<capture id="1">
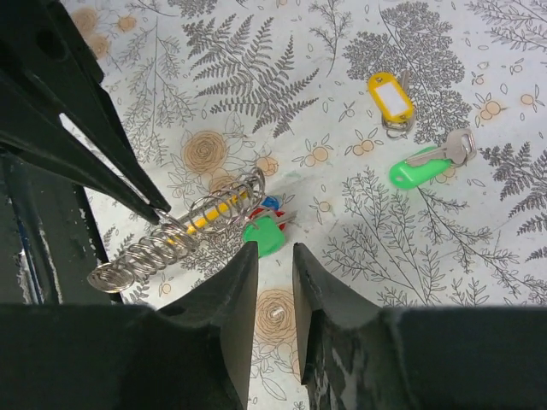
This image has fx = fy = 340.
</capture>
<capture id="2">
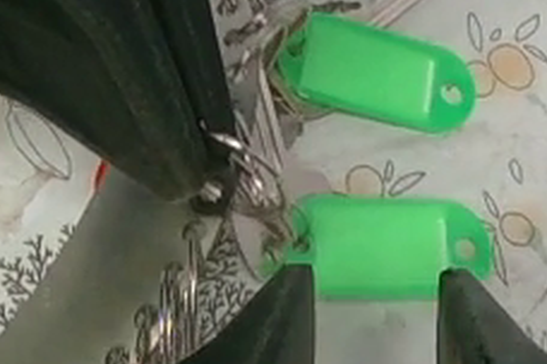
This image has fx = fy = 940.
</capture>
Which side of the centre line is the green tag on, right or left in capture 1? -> Right
